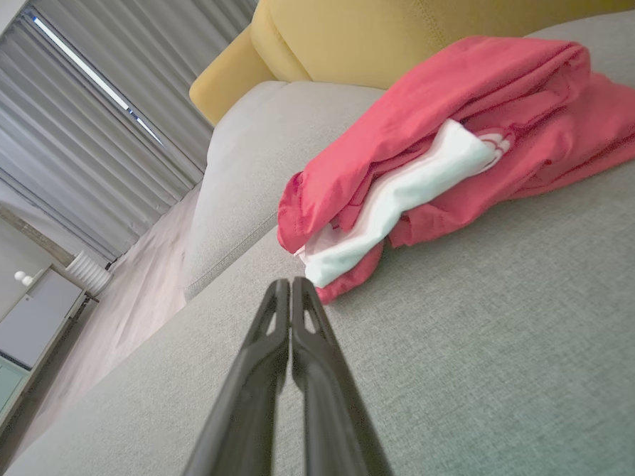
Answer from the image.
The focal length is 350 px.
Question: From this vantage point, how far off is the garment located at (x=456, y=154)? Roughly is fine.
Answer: about 0.2 m

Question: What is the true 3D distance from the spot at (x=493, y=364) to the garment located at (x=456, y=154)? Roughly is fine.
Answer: about 0.1 m

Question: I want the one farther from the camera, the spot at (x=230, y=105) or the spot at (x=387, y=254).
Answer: the spot at (x=230, y=105)

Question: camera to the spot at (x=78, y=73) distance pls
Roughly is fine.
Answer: about 3.0 m

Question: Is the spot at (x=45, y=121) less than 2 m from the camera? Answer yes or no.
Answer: no

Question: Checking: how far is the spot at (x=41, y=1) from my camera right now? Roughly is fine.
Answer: about 2.8 m

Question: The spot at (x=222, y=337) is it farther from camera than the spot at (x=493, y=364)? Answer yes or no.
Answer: yes

